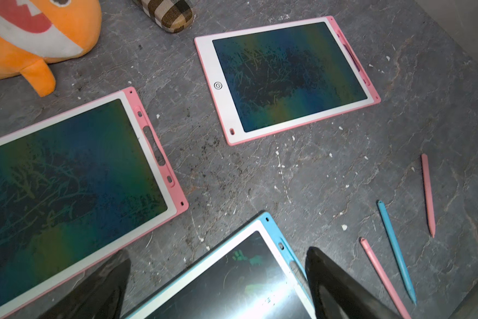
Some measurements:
Is the target, the smooth pink stylus @ <431, 219>, left or right of where the fingers are?
That's right.
Approach-axis distance from fingertips to the smooth pink stylus @ <431, 219>, please.
Still 5.4 in.
